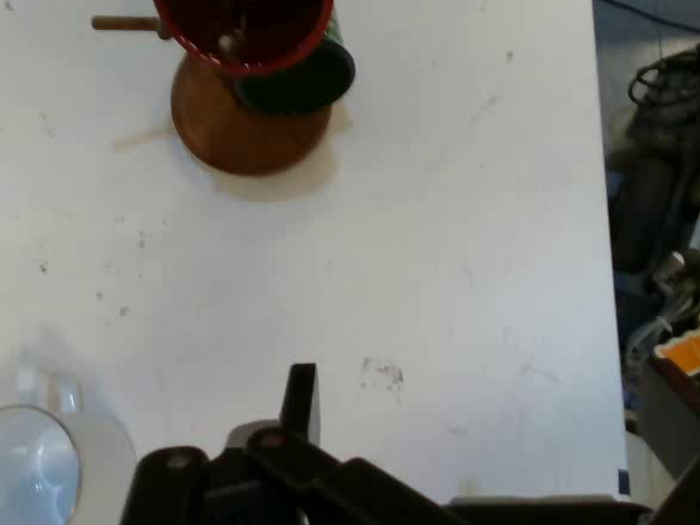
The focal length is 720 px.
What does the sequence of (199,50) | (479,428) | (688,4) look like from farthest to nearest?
(688,4) > (479,428) > (199,50)

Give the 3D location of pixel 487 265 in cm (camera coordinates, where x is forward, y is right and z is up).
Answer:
(58.2, 11.0, -0.2)

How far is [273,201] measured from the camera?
24.55 inches

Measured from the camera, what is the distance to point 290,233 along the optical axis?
0.614 meters

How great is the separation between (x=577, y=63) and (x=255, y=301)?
333 mm

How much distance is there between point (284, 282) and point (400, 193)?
0.402 feet

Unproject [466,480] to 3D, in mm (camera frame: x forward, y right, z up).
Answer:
(552, 89, -165)

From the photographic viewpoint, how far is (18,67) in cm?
69.5

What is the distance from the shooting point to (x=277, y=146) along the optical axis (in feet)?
2.055

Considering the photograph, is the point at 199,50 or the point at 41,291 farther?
the point at 41,291

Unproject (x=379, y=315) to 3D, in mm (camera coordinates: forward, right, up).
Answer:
(588, 24, -43)

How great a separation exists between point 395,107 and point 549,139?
0.131 m

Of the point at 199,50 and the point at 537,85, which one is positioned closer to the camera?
the point at 199,50

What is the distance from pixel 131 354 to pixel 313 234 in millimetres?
185

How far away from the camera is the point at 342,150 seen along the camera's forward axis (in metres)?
0.622

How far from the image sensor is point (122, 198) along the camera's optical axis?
2.125 feet

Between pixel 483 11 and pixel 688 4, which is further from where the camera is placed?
pixel 688 4

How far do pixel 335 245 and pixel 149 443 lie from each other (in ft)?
0.735

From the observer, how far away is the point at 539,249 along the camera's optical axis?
57.8 centimetres

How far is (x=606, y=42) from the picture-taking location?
4.614 ft

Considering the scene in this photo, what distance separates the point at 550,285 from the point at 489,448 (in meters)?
0.135

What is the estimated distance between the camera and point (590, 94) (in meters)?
0.598

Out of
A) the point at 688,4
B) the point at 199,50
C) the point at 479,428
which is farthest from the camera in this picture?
the point at 688,4
